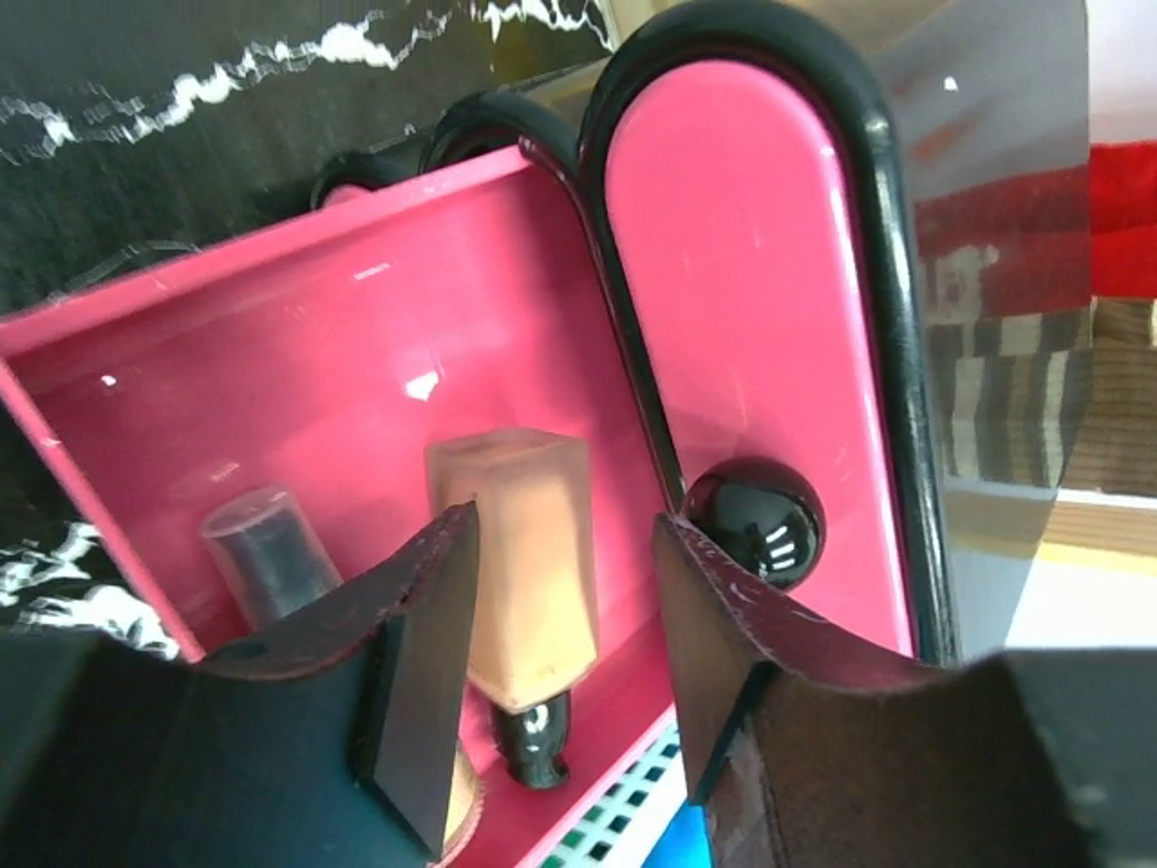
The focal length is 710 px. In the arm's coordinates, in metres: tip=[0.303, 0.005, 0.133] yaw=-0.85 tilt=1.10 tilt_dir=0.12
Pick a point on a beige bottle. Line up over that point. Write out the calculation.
Beige bottle: pixel (525, 474)
Where the gripper would land: (482, 516)
Offset right in the picture ≈ 0.011 m
Offset up in the picture ≈ 0.009 m
Picture right, in the arm's axes = (cos(yaw), sin(yaw)) = (cos(-0.85), sin(-0.85)) = (0.660, -0.751)
Picture up, in the arm's axes = (-sin(yaw), cos(yaw)) = (0.751, 0.660)
Move = offset right * picture right + offset up * picture up = 0.011 * (0.660, -0.751) + 0.009 * (0.751, 0.660) = (0.014, -0.002) m
New position = tip + move = (0.303, 0.005) + (0.014, -0.002) = (0.317, 0.003) m
Distance to move = sqrt(0.014^2 + (-0.002)^2) = 0.014 m
Lined up before moving (within 0.02 m)? 0.014 < 0.02, so yes
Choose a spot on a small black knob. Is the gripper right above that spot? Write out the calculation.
Small black knob: pixel (752, 505)
Where the gripper would land: (482, 516)
Offset right in the picture ≈ 0.017 m
Offset up in the picture ≈ 0.007 m
Picture right, in the arm's axes = (cos(yaw), sin(yaw)) = (cos(-0.85), sin(-0.85)) = (0.660, -0.751)
Picture up, in the arm's axes = (-sin(yaw), cos(yaw)) = (0.751, 0.660)
Move = offset right * picture right + offset up * picture up = 0.017 * (0.660, -0.751) + 0.007 * (0.751, 0.660) = (0.016, -0.008) m
New position = tip + move = (0.303, 0.005) + (0.016, -0.008) = (0.319, -0.003) m
Distance to move = sqrt(0.016^2 + (-0.008)^2) = 0.018 m
Lined up (within 0.02 m)? 0.018 < 0.02, so yes
